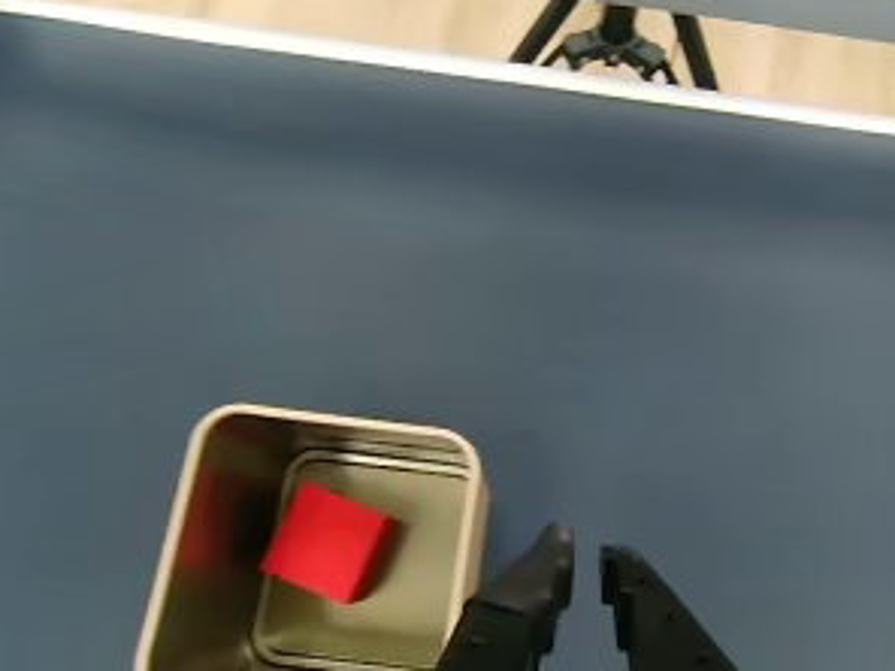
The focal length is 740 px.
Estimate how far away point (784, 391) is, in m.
0.311
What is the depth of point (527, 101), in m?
0.355
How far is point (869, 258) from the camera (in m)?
0.334
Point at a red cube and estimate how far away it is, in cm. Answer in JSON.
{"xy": [328, 545], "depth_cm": 26.5}
